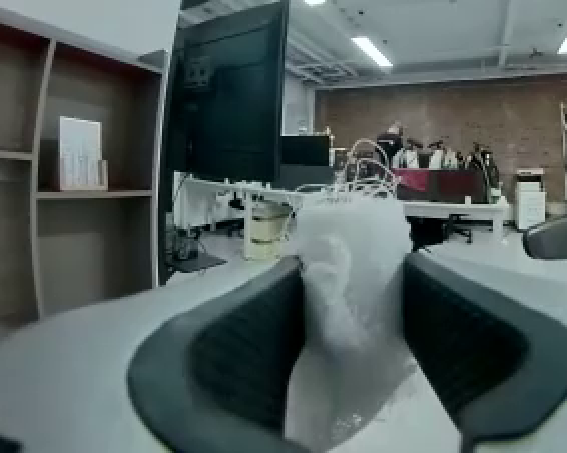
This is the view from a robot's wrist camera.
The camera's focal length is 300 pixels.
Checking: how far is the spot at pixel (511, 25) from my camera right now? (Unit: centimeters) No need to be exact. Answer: Somewhere near 225 centimeters.
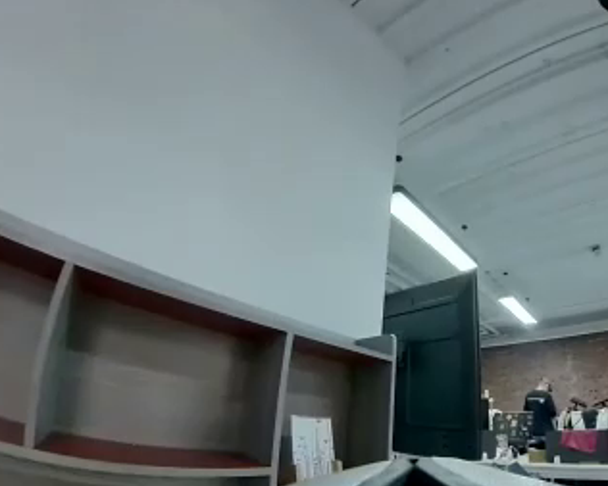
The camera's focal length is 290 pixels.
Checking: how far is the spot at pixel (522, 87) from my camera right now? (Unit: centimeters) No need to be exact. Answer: Somewhere near 136 centimeters.
